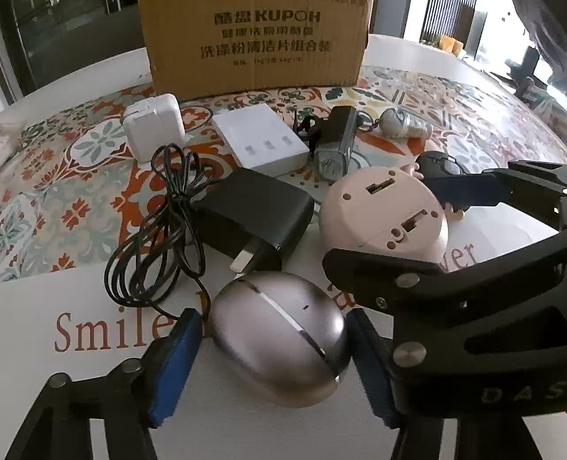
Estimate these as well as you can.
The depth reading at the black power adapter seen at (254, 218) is 5.0 in.
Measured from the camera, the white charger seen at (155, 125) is 6.8 in away.
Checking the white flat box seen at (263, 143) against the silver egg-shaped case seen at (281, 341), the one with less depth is the silver egg-shaped case.
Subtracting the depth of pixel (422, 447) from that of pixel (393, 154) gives 6.8 in.
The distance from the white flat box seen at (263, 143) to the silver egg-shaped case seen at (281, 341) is 5.4 in.
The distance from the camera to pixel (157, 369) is 2.8 in.
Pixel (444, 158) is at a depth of 6.9 in.
